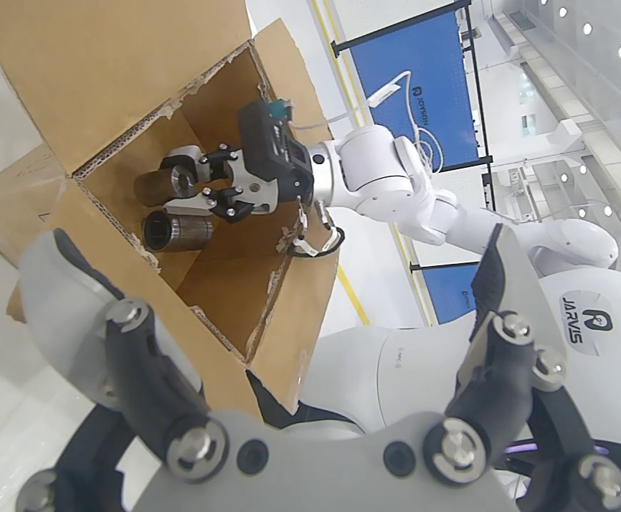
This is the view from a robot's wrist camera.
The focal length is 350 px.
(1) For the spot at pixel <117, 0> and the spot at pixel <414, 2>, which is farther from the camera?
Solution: The spot at pixel <414, 2>
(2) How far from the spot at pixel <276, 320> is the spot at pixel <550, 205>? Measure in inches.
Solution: 265.2 in
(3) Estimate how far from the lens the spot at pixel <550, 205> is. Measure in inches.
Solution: 220.1 in
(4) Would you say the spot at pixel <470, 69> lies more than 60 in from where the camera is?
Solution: Yes
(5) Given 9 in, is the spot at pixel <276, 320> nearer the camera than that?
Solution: No
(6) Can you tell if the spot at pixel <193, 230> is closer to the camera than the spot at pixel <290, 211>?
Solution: Yes
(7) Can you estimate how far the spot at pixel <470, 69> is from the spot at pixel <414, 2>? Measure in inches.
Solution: 34.6 in
